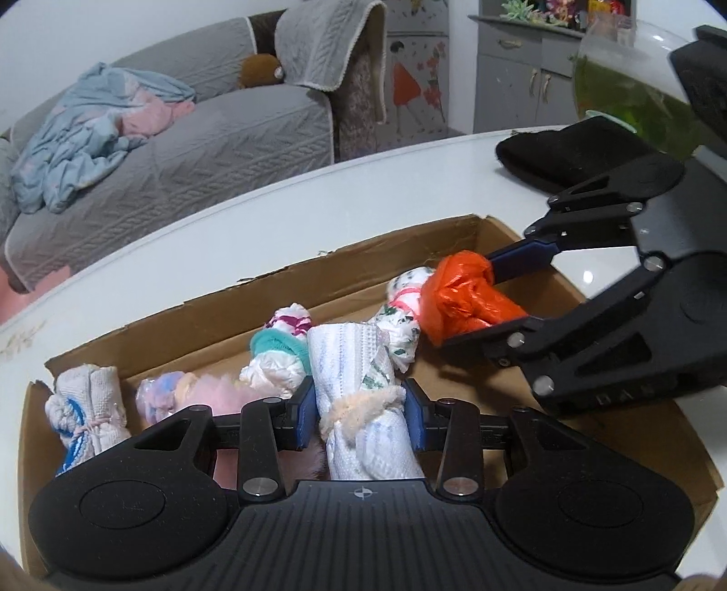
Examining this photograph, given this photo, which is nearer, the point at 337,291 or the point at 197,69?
the point at 337,291

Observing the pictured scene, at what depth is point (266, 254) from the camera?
0.912 feet

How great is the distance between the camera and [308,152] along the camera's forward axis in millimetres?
998

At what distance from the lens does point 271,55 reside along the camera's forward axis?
1.068m

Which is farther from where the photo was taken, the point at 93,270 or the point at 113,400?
the point at 93,270

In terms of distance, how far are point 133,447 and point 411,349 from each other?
0.135 m

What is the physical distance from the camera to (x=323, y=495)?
59 millimetres

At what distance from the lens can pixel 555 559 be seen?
1.49 inches

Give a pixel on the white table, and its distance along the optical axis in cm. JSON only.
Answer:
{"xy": [282, 218], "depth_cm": 31.3}

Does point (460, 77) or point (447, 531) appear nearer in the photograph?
point (447, 531)

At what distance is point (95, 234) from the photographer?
0.759m

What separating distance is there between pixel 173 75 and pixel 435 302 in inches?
59.40

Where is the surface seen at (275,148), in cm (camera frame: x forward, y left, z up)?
(93.3, 26.3, 48.9)

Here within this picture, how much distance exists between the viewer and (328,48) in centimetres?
79.7

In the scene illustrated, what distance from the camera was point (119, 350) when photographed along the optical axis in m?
0.172

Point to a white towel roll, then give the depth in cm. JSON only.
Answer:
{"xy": [359, 364], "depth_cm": 13.6}

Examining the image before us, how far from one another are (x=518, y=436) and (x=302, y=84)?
1.210m

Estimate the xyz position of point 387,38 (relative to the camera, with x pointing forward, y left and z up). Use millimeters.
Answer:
(1044, -105, 1084)

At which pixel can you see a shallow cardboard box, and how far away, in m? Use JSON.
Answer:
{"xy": [318, 273], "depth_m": 0.202}

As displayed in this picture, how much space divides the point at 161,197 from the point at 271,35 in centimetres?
91.3

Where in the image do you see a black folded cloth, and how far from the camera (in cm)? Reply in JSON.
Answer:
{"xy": [545, 155], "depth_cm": 29.9}
